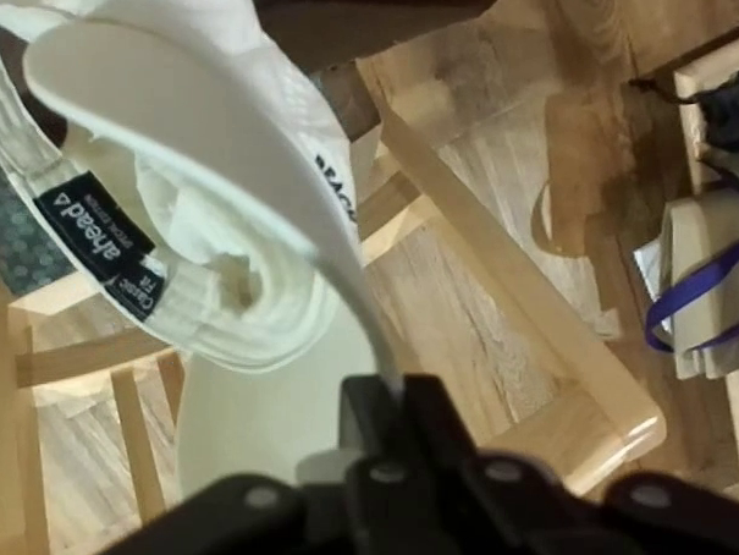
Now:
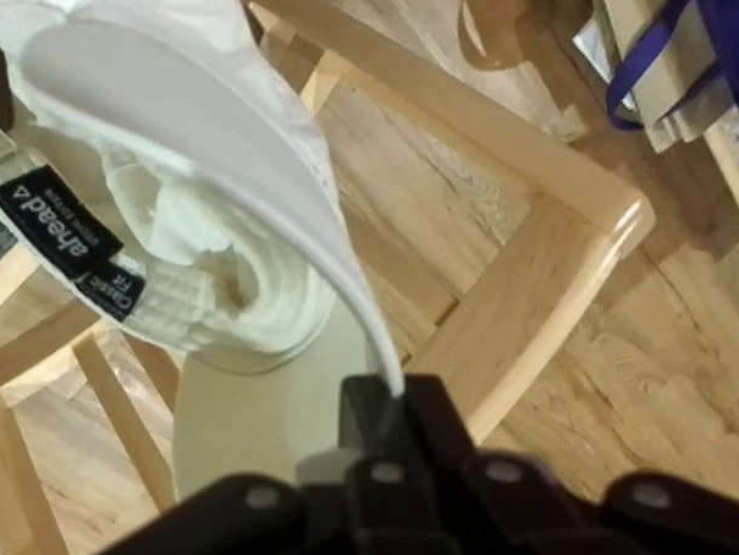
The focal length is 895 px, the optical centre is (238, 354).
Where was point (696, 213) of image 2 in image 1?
[698, 446]
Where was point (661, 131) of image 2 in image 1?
[688, 360]
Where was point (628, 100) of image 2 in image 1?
[667, 323]
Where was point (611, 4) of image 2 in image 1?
[677, 232]
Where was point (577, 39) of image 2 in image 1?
[637, 253]
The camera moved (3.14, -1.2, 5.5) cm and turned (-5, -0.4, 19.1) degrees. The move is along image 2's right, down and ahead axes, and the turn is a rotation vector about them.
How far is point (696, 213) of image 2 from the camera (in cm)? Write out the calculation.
Match in image 1: (698, 446)
Lens distortion: small
Corrected for the turn = (698, 446) rotated by (5, 0.4, -19.1) degrees = (699, 212)
Parallax in x = 699 - 696 = 3 px, too small to triangulate
Depth ~ 177.3 cm
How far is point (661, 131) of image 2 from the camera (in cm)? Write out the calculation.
Match in image 1: (688, 360)
Lens distortion: small
Corrected for the turn = (688, 360) rotated by (5, 0.4, -19.1) degrees = (664, 132)
Parallax in x = 664 - 661 = 3 px, too small to triangulate
Depth ~ 140.2 cm
